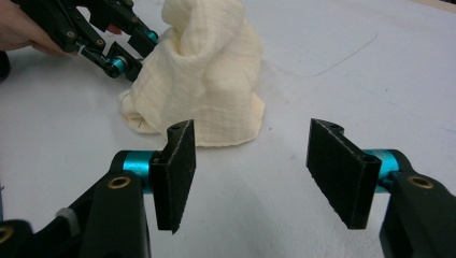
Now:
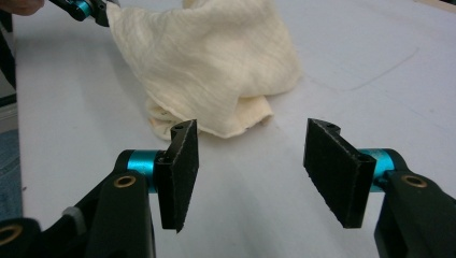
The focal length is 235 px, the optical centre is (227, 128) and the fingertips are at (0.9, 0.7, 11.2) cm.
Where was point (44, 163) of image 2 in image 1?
[23, 164]
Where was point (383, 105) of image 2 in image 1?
[344, 88]
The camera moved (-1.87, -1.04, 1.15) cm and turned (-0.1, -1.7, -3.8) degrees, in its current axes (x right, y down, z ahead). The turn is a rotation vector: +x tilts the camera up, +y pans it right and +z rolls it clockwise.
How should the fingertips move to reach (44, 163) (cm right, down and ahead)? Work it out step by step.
Same point in image 1: (23, 164)
Lens distortion: small, but the point shifts too little to triangulate reliably
Depth: about 18.7 cm
Right of the camera: about -14.8 cm
Down from the camera: about 2.8 cm
From the fingertips = (right, down, depth) - fingertips = (-14.8, 2.8, 18.7) - (0.9, 0.7, 11.2) = (-15.7, 2.1, 7.5) cm
Between the fingers? no
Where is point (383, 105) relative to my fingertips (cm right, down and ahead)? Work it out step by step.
Same point in image 1: (344, 88)
Lens distortion: small
Without the rotation = (344, 88) rotated by (0.1, 1.7, 3.8) degrees = (355, 95)
Disparity in x = 355 - 383 = -28 px
Pixels from centre = 355 - 227 = 128 px
Depth = (focal length * move right - pixels from centre * move ahead) / disparity = (235 * (-1.87) - 128 * 1.15) / (-28) = (-439.45 - 147.2) / (-28) = -586.65 / (-28) = 21.0 cm
Right of the camera = (x - centre x) * depth / focal length = (383 - 227) * 21.0 / 235 = 13.9 cm
Down from the camera = (y - centre y) * depth / focal length = (105 - 128) * 21.0 / 235 = -2.1 cm
From the fingertips = (right, down, depth) - fingertips = (13.9, -2.1, 21.0) - (0.9, 0.7, 11.2) = (13.0, -2.8, 9.8) cm
Between the fingers? no
